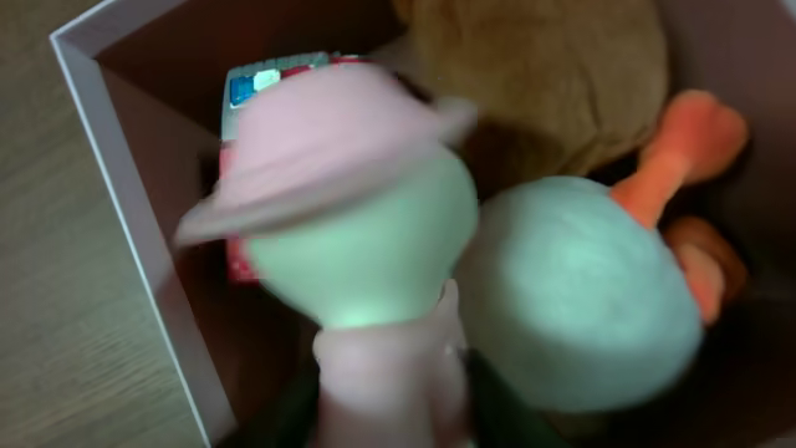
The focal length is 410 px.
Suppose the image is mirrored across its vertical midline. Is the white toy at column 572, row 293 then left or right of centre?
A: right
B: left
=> B
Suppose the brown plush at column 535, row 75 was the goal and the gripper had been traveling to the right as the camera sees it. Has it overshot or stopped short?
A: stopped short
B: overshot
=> A
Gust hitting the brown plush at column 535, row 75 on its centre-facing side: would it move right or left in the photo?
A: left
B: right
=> B
